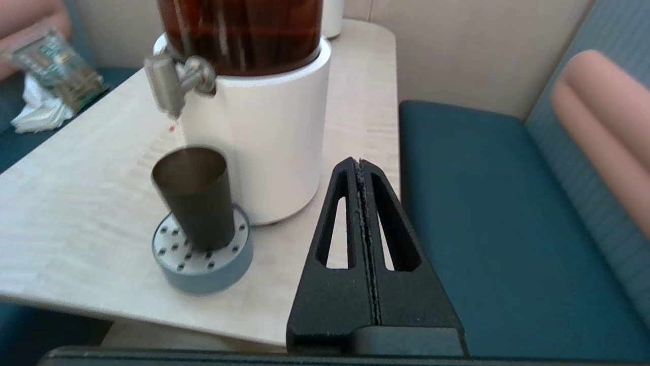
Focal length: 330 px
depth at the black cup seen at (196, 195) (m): 0.33
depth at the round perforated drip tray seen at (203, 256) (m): 0.40
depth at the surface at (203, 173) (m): 0.39
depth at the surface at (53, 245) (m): 0.45
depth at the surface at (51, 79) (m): 1.13
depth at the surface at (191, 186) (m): 0.39
